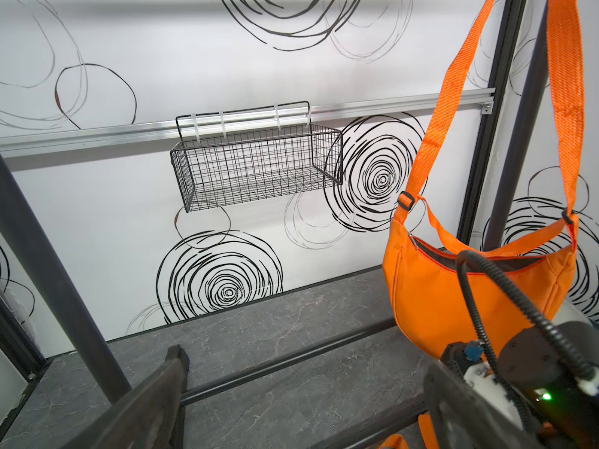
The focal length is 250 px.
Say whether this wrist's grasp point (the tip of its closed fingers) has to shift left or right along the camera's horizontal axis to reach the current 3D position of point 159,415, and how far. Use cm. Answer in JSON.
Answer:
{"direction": "left", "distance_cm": 4.6}

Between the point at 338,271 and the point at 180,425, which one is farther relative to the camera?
the point at 338,271

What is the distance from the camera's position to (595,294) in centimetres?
54.1

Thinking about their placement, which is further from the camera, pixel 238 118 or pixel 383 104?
pixel 383 104

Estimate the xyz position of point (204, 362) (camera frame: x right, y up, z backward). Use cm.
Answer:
(-19.3, -26.5, -51.4)

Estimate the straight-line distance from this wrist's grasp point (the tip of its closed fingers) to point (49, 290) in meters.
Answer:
0.255

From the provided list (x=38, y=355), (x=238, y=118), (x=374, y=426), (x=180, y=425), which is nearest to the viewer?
(x=374, y=426)

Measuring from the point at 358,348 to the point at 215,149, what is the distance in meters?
0.479

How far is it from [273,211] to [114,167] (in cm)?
33.6

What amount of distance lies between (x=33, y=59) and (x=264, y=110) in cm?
37.3

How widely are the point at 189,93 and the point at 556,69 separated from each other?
1.796ft

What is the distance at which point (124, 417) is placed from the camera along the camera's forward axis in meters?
0.064

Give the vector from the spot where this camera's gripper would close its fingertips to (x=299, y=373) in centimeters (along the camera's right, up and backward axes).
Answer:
(-0.1, -21.4, -37.9)

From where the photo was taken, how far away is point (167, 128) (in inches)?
18.37

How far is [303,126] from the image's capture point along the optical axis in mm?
548

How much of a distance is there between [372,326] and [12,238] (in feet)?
1.772

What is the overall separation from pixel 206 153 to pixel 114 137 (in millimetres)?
156

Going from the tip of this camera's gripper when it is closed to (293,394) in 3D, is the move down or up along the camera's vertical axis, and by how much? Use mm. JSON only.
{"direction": "down", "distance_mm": 232}

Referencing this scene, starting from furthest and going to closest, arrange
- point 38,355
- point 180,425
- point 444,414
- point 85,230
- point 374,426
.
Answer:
1. point 38,355
2. point 85,230
3. point 180,425
4. point 374,426
5. point 444,414

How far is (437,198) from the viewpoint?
2.496 ft

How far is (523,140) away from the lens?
33.8 cm

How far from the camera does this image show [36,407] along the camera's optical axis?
464mm

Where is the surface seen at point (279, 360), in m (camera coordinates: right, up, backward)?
(-0.036, -0.239, -0.469)

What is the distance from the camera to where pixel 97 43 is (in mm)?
427

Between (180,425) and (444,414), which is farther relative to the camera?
(180,425)

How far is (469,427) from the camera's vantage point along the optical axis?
70 mm

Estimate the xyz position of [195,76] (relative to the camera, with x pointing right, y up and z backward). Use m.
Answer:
(-0.197, 0.263, -0.482)
